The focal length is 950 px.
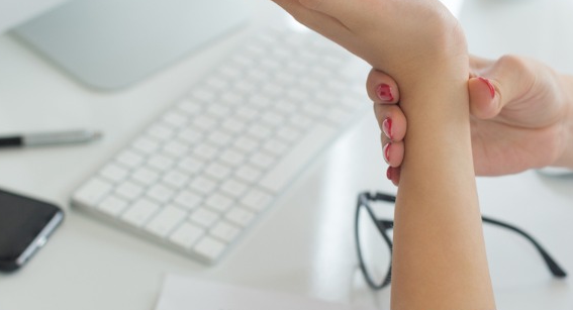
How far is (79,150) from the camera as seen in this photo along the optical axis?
0.83 meters

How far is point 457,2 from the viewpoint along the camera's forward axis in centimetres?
103

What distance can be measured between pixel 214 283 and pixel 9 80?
323 millimetres

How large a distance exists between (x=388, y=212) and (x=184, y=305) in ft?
0.62

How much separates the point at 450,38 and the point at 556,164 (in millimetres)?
198

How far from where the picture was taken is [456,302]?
23.9 inches

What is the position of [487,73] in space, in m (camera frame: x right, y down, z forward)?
(0.15, -0.06, 0.72)

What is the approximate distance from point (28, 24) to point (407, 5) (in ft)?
1.51

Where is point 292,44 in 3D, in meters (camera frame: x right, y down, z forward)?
(0.01, -0.11, 0.94)

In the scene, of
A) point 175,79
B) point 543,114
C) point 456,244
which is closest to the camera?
point 456,244

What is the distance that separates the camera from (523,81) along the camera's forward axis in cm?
71

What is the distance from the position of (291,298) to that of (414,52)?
20 centimetres

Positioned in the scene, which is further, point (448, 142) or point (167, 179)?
point (167, 179)

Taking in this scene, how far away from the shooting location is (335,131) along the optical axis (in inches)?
33.5

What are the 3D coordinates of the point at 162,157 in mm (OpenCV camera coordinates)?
(-106, 2, 807)

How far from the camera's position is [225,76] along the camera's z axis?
2.93ft

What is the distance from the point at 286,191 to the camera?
804 mm

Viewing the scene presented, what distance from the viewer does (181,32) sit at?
951 mm

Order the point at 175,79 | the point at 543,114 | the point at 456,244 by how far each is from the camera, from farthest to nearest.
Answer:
the point at 175,79 > the point at 543,114 > the point at 456,244

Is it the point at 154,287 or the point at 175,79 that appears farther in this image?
the point at 175,79

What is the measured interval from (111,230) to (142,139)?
10 cm

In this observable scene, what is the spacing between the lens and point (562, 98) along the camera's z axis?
779 mm

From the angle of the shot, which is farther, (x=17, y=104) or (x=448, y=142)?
(x=17, y=104)
